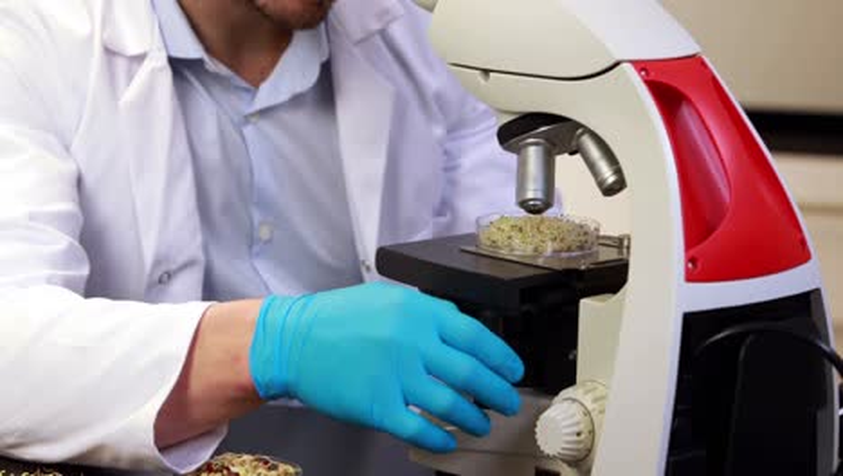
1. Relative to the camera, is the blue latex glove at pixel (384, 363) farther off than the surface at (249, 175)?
Nope.
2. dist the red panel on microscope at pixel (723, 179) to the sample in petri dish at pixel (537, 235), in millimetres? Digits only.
167
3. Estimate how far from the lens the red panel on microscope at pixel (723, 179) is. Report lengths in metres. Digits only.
1.143
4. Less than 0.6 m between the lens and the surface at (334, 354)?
Nope.
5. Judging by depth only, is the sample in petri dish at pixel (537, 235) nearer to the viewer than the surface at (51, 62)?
Yep.
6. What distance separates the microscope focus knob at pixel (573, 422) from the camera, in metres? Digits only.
1.146
